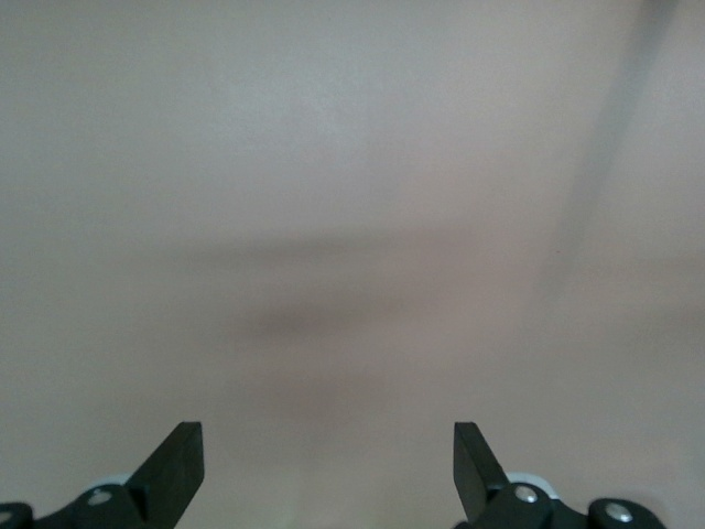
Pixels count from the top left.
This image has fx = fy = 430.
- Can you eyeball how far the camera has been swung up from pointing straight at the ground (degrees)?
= 16
